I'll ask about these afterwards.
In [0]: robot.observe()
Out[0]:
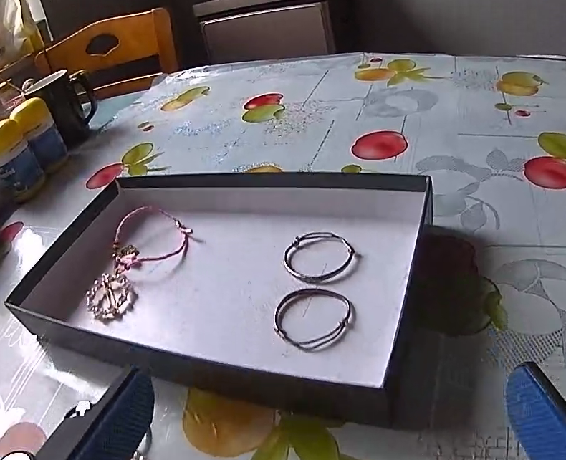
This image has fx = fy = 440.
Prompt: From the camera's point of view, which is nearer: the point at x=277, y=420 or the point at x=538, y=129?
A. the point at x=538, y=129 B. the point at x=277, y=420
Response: B.

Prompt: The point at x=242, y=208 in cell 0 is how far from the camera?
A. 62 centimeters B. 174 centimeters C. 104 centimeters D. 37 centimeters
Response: D.

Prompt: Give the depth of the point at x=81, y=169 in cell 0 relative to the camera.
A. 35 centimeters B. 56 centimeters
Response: B.

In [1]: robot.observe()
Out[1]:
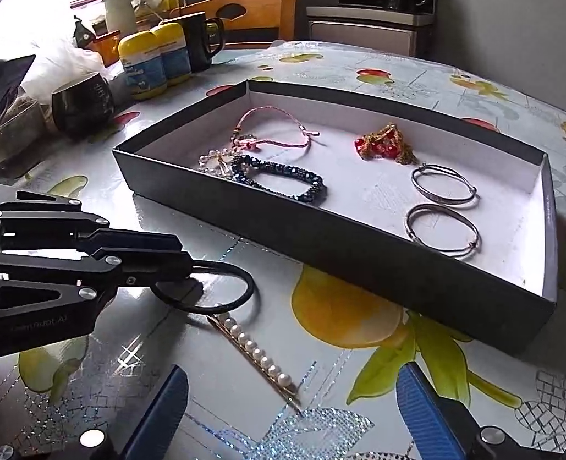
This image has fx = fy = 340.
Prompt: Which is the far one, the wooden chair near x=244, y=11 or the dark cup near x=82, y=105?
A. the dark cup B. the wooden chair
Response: B.

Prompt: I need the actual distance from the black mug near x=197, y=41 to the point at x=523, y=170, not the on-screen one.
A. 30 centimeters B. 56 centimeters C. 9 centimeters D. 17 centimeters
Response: B.

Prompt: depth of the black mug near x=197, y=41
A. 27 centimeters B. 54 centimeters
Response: B.

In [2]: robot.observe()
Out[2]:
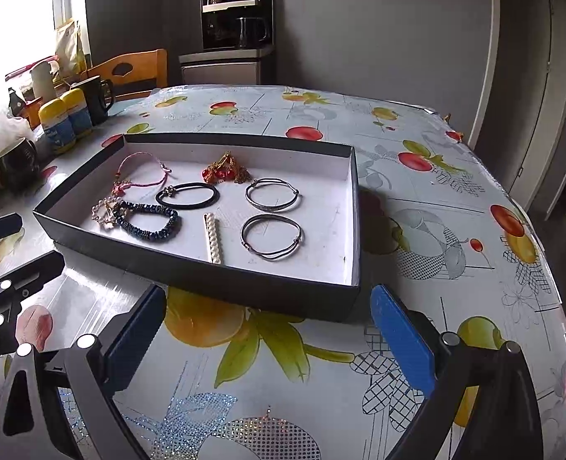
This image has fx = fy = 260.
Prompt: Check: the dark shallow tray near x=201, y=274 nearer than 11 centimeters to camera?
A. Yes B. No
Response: B.

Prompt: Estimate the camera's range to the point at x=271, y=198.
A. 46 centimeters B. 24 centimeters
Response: B.

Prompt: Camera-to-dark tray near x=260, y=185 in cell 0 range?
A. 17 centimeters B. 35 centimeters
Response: B.

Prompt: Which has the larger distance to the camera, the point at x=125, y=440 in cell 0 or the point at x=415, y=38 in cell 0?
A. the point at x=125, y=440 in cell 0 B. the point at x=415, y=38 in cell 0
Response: B.

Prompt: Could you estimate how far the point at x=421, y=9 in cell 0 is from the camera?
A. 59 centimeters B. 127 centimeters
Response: B.

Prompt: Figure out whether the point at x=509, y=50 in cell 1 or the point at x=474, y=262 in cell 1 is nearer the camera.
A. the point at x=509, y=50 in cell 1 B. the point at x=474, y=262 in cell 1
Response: B.

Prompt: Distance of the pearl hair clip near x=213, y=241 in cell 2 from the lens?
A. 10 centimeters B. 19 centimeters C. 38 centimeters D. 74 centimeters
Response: B.

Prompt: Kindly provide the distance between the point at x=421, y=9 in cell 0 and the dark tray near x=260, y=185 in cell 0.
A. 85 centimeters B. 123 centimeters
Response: B.

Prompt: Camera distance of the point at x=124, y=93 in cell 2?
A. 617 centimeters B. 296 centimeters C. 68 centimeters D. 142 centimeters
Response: C.

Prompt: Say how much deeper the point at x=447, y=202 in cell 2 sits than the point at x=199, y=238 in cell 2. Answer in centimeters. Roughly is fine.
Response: 5 centimeters

